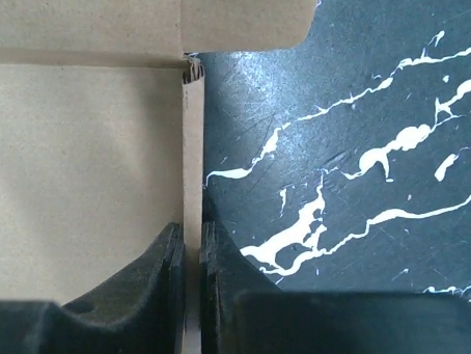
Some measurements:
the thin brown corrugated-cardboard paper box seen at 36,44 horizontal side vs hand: left
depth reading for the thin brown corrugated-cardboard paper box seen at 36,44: 11.2 centimetres
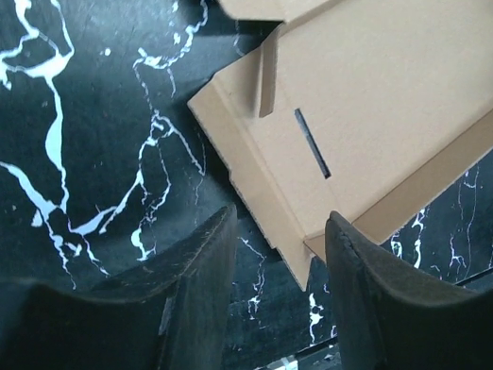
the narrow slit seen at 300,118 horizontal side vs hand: right
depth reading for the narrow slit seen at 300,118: 21.6 centimetres
